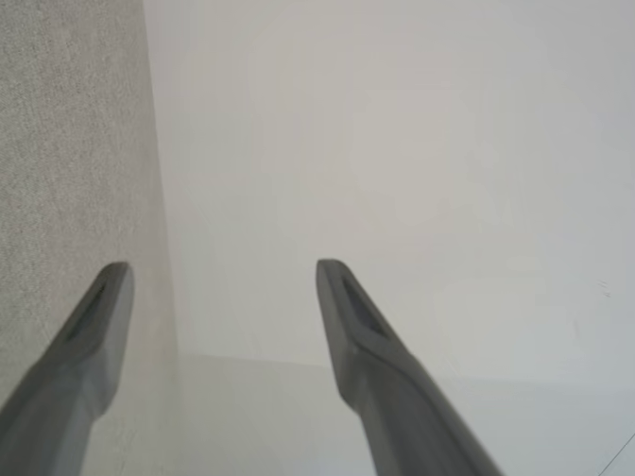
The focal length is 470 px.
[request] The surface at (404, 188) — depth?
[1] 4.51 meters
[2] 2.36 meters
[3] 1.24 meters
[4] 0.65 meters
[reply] 4
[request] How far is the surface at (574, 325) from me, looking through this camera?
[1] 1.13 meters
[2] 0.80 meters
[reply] 2
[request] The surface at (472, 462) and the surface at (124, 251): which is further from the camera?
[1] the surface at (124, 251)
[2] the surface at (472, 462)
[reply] 1
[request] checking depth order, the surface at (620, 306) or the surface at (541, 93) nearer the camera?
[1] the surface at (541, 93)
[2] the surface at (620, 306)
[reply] 1
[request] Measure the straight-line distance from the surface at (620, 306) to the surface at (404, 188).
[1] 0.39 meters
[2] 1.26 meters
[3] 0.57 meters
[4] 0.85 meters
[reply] 1
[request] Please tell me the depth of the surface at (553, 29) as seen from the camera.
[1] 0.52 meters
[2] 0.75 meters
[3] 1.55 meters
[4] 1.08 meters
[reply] 1
